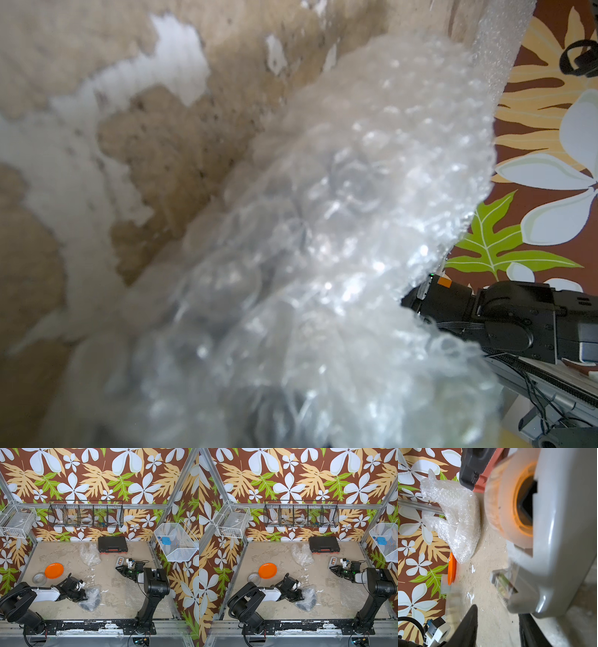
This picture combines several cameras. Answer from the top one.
1. What depth does the camera see point (575, 161) at?
51.8 cm
2. Looking at this photo, what's the depth of point (555, 327)?
30.2 cm
3. Point (235, 38): more than 10 cm from the lens or not? (Y/N)
N
4. Tell me the distance between point (575, 161) and point (555, 327).
39.2 cm
